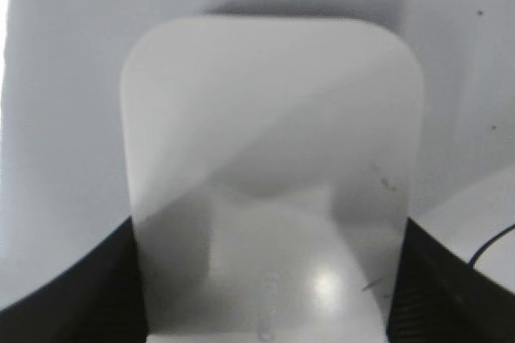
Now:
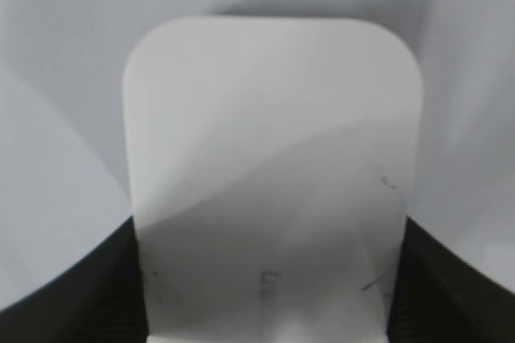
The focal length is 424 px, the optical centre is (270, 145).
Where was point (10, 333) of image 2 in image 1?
on the gripper
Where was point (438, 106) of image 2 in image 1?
[157, 8]
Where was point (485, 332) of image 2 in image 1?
on the gripper
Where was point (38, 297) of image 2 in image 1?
on the gripper
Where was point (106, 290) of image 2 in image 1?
on the gripper
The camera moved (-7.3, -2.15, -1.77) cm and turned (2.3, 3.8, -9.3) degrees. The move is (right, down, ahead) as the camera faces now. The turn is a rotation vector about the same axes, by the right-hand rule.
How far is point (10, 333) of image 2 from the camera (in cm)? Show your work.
In image 1: it moves with the camera, so can't triangulate
Depth ≈ 6.6 cm
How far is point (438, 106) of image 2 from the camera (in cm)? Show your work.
In image 1: (157, 8)
Lens distortion: small
Without the rotation = (157, 8) rotated by (-2.3, -3.8, 9.3) degrees = (151, 5)
Parallax in x = 151 - 438 = -287 px
Pixels from centre = 151 - 270 = -119 px
Depth = (focal length × move right - pixels from centre × move ahead) / parallax = (424 × (-7.3) - (-119) × (-1.77)) / (-287) = (-3095.2 - 210.63) / (-287) = -3305.83 / (-287) = 11.5 cm
